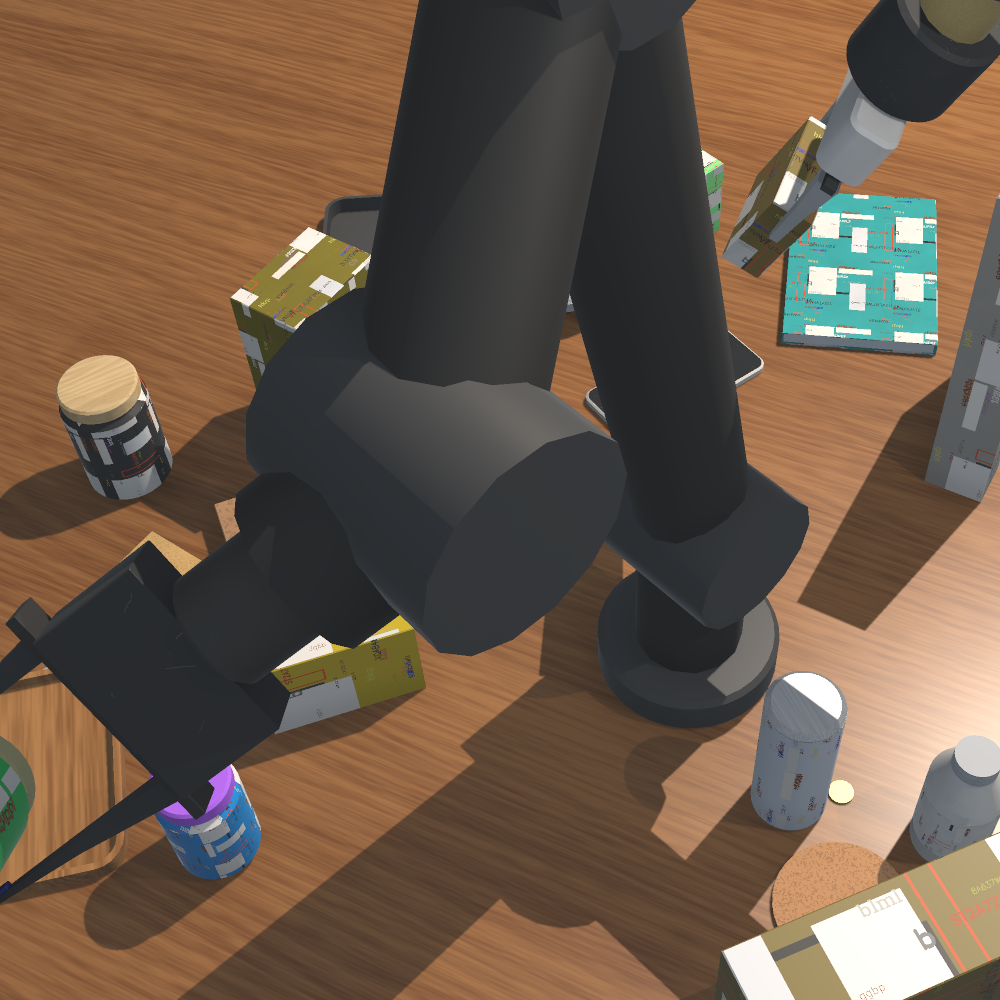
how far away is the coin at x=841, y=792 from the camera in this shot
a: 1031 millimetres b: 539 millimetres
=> a
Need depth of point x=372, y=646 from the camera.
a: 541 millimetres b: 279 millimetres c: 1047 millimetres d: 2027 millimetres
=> c
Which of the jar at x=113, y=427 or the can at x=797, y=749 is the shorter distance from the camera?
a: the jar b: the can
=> b
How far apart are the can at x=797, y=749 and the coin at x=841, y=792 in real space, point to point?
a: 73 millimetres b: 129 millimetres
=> b
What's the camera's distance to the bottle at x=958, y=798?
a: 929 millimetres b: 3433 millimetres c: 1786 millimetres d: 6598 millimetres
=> a
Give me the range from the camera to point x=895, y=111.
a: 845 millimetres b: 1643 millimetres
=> a
